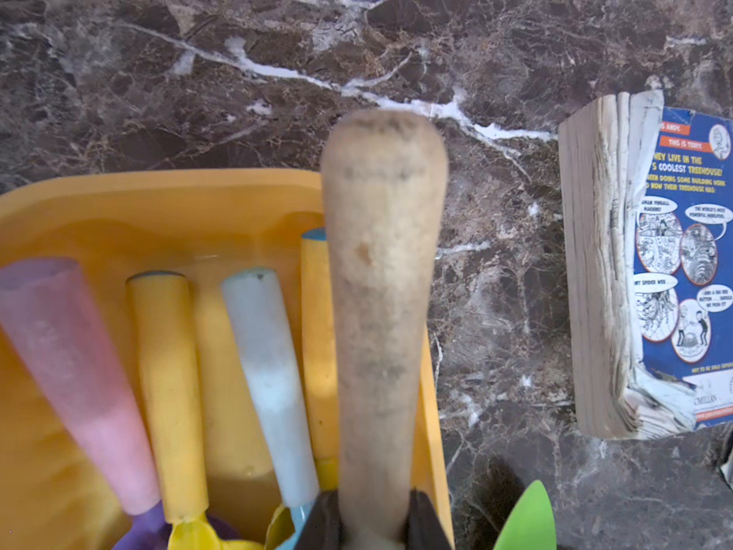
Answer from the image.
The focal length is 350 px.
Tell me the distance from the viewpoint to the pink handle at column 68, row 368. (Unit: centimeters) 11.9 centimeters.
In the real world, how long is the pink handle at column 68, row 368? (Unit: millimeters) 98 millimeters.
